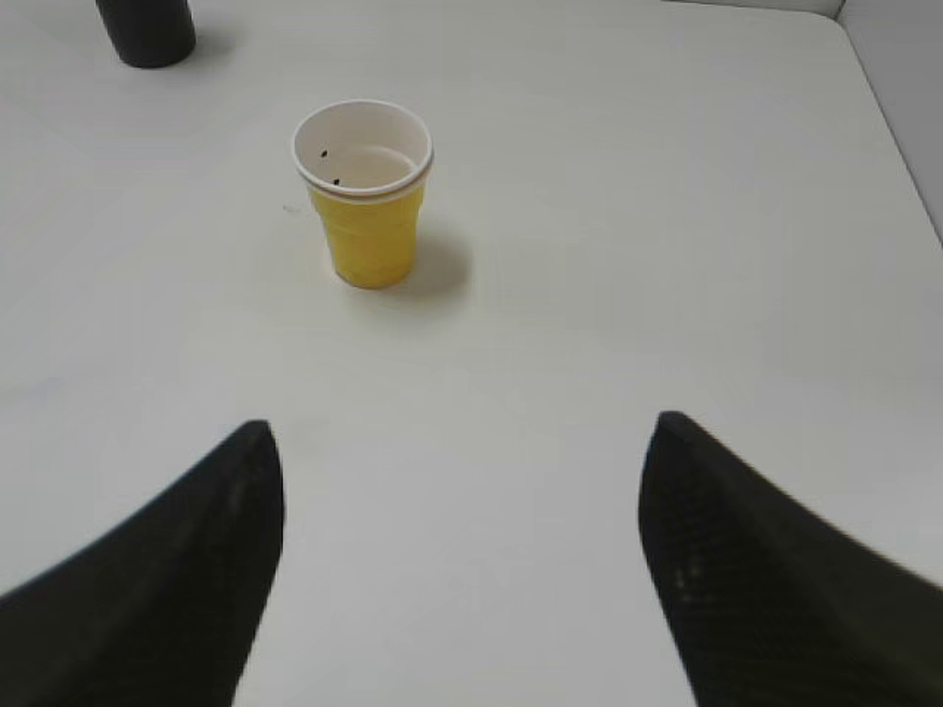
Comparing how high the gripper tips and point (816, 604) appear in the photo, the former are higher.
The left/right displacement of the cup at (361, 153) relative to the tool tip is 5.1 centimetres left.
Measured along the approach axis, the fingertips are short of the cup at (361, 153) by 29.6 centimetres.
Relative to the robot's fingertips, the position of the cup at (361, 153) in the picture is higher.
